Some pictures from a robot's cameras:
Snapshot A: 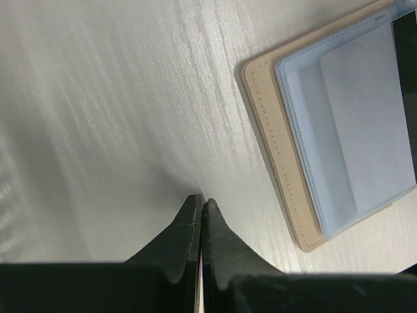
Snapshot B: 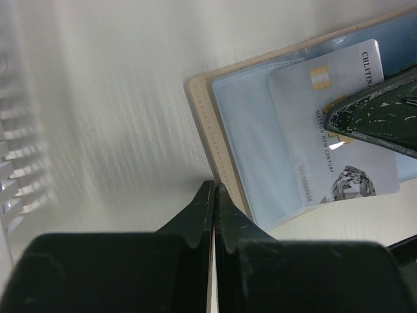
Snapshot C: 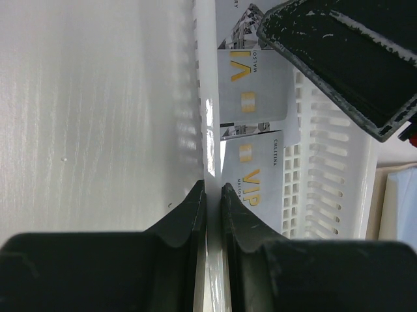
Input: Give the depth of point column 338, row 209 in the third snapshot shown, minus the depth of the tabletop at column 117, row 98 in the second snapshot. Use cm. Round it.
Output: 6
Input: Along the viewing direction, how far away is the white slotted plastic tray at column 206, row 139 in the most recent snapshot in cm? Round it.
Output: 14
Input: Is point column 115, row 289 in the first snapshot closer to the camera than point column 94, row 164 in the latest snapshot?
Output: Yes.
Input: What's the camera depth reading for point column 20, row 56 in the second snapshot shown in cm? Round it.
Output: 12
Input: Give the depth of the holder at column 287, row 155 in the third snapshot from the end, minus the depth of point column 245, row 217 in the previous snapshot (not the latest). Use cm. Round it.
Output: 6
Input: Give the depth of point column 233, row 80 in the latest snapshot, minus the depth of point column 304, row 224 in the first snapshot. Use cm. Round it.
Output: -3
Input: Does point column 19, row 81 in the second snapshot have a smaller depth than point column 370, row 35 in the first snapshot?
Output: Yes.
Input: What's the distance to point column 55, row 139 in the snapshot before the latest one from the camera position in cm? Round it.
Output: 13
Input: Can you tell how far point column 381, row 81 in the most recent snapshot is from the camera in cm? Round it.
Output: 9
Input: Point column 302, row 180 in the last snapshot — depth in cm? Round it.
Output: 19
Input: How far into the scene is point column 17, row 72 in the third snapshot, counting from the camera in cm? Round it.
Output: 11
